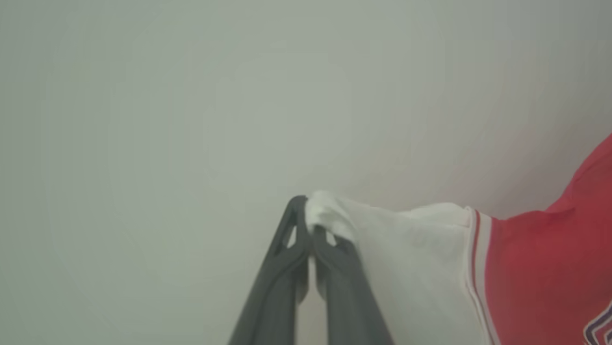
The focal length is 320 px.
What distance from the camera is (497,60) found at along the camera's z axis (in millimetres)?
285

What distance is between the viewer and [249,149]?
0.892 feet

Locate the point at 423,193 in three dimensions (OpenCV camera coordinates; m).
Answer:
(0.110, 0.020, 0.293)

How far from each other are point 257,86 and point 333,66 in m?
0.07

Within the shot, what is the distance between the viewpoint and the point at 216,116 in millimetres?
265

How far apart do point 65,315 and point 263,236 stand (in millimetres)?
180

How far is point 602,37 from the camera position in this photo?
294 millimetres

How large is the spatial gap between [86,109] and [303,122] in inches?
6.60

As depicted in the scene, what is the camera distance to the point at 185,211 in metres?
0.27

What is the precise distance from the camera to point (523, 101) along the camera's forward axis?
0.29 m

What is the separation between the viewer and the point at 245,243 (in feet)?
0.93

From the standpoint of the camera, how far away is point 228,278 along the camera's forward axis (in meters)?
0.28

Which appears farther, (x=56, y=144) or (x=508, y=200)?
(x=508, y=200)

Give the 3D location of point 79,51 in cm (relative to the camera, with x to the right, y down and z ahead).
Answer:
(-18.0, -9.6, 26.2)

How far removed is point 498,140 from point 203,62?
0.27m

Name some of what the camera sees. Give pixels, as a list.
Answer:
- garment (595, 249)
